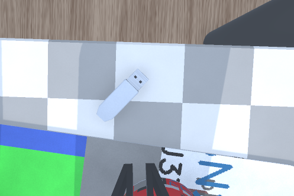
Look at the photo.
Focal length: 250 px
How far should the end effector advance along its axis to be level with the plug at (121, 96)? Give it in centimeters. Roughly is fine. 7 centimeters or so.
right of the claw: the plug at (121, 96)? no
